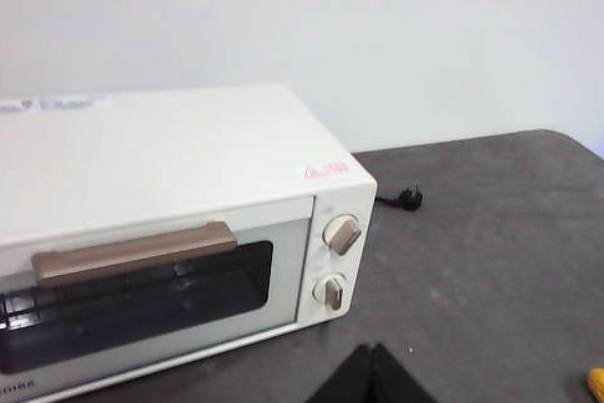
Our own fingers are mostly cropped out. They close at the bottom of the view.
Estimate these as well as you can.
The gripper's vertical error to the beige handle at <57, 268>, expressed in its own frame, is 0.07 metres down.
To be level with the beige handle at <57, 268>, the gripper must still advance 0.24 metres.
